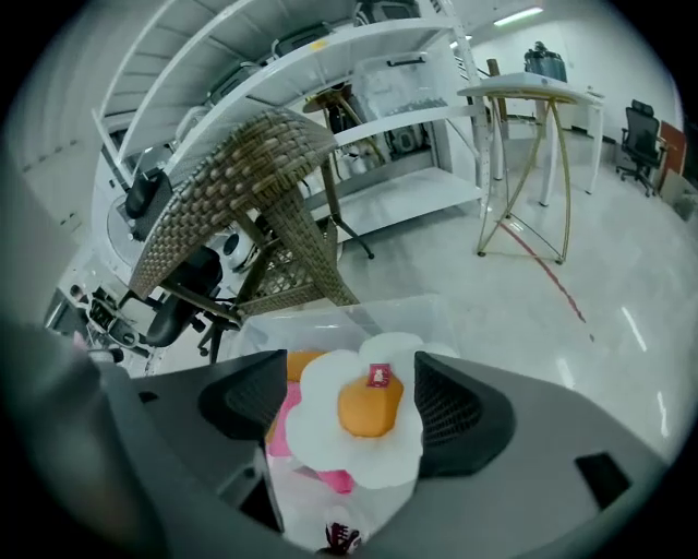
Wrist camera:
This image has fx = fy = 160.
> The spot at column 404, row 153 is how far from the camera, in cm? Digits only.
119.6
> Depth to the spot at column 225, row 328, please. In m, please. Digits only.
0.828
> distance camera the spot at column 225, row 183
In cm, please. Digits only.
12.1
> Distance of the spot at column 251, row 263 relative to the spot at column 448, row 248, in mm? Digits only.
1244
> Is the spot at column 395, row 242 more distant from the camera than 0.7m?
yes
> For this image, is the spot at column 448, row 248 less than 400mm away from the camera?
no
